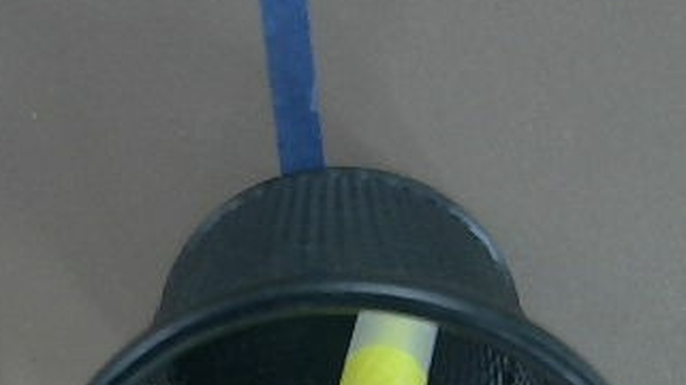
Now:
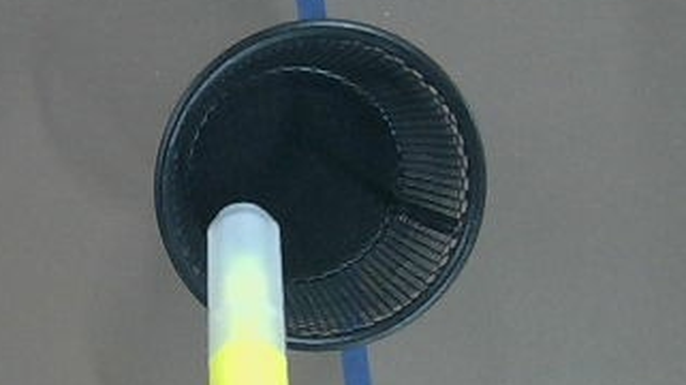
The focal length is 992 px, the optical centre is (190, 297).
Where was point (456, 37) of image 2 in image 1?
[533, 65]
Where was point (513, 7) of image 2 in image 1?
[640, 15]
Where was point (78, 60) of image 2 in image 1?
out of view
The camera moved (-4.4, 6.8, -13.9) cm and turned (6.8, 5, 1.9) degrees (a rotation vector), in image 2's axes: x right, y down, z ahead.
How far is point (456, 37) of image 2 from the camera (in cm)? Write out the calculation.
In image 1: (533, 65)
Lens distortion: small
Without the rotation = (533, 65) rotated by (-6.8, -5, -1.9) degrees = (427, 181)
Parallax in y = 181 - 37 = 144 px
Pixels from centre = 181 - 297 = -116 px
Depth = (focal length · move down - pixels from centre · move ahead) / parallax = (992 · 6.8 - (-116) · (-13.9)) / 144 = (6745.6 - 1612.4) / 144 = 5133.2 / 144 = 35.6 cm
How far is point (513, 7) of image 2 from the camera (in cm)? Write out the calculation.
In image 1: (640, 15)
Lens distortion: small
Without the rotation = (640, 15) rotated by (-6.8, -5, -1.9) degrees = (522, 134)
Parallax in y = 134 - 7 = 127 px
Pixels from centre = 134 - 297 = -163 px
Depth = (focal length · move down - pixels from centre · move ahead) / parallax = (992 · 6.8 - (-163) · (-13.9)) / 127 = (6745.6 - 2265.7) / 127 = 4479.9 / 127 = 35.3 cm
